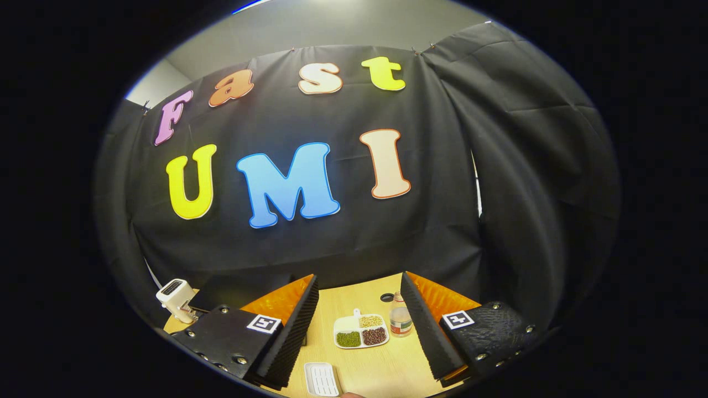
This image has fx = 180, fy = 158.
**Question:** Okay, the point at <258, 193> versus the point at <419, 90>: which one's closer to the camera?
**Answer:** point at <258, 193>

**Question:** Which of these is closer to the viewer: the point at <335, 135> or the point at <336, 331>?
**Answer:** point at <336, 331>

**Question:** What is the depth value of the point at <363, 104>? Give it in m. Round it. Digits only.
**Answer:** 0.64

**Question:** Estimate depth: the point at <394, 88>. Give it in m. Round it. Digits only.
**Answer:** 0.65

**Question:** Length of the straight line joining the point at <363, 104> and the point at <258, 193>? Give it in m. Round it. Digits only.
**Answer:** 0.58

